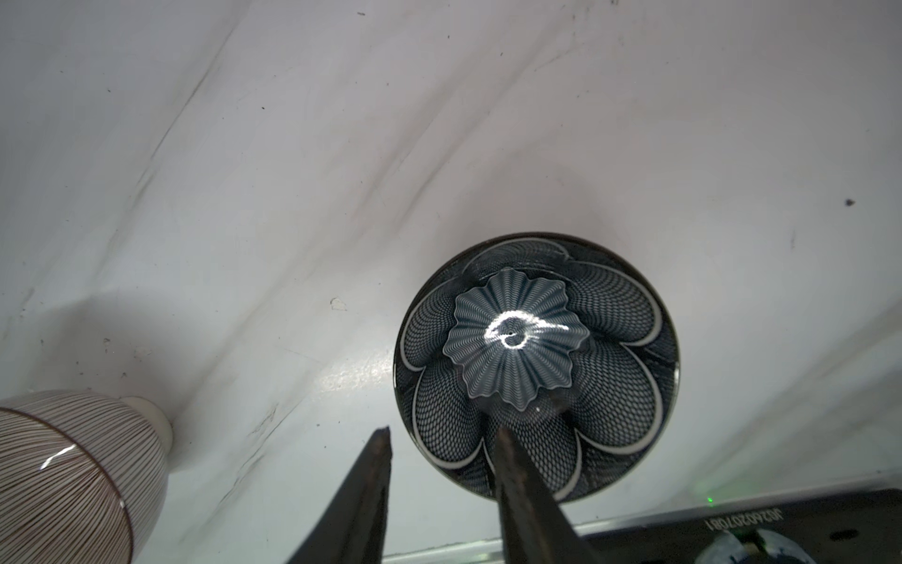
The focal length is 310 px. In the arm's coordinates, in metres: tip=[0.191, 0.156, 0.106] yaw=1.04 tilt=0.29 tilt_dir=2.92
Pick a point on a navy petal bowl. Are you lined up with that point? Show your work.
Navy petal bowl: at (537, 351)
Where the gripper would land: (448, 339)
Gap right in the picture ≈ 0.050 m
Gap up in the picture ≈ -0.011 m
Picture right, in the arm's axes = (cos(yaw), sin(yaw)) = (cos(1.04), sin(1.04)) = (0.506, 0.862)
Picture up, in the arm's axes = (-sin(yaw), cos(yaw)) = (-0.862, 0.506)
Move = gap right × picture right + gap up × picture up = 0.050 × (0.506, 0.862) + (-0.011) × (-0.862, 0.506) = (0.035, 0.038) m
Goal = tip + move = (0.191, 0.156) + (0.035, 0.038) = (0.226, 0.194) m
Distance to move = √(0.035² + 0.038²) = 0.052 m
Lined up (within 0.02 m)? 0.052 ≥ 0.02, so no
